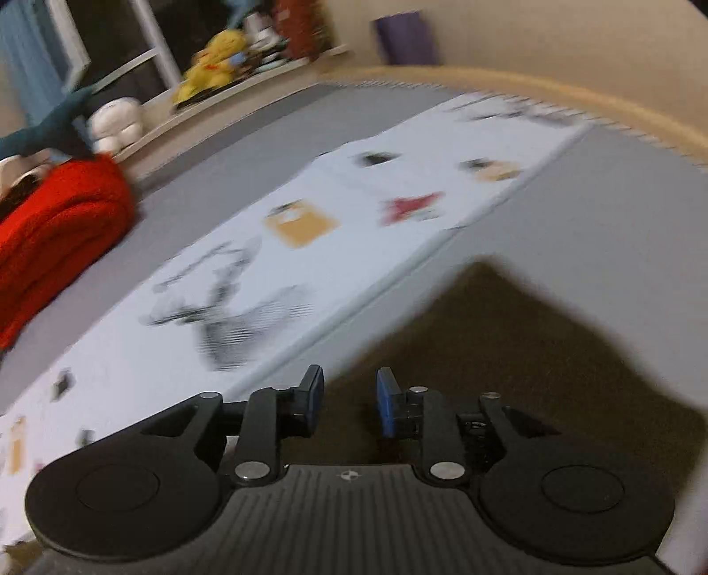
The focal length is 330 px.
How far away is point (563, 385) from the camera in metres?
0.182

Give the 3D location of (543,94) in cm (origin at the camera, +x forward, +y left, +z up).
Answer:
(46.6, -36.7, 39.3)

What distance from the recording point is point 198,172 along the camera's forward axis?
74.4 centimetres

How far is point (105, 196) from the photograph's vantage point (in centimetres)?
57.0

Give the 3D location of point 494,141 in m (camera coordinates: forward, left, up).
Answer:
(0.424, -0.214, 0.236)

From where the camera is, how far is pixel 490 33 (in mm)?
731

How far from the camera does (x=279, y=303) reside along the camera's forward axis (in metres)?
0.322

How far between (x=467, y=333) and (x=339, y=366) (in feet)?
0.328

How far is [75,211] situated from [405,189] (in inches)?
27.30

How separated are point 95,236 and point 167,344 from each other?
0.516m

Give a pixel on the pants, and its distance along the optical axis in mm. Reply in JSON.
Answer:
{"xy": [531, 354], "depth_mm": 204}

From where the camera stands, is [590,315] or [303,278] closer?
[590,315]

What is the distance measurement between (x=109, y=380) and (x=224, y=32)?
1361 millimetres

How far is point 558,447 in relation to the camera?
57 mm

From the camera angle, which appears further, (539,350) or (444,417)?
(539,350)

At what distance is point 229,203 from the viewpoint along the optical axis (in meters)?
0.529

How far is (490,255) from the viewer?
28.2cm

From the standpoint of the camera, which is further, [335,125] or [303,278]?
[335,125]
